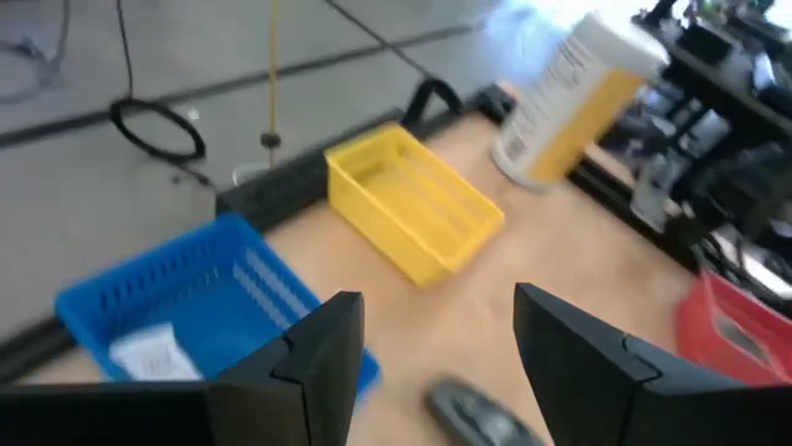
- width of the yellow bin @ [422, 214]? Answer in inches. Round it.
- 6 inches
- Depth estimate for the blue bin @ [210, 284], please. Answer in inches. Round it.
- 12 inches
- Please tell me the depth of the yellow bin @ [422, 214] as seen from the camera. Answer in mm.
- 437 millimeters
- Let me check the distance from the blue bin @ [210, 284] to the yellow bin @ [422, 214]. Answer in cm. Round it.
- 22 centimeters
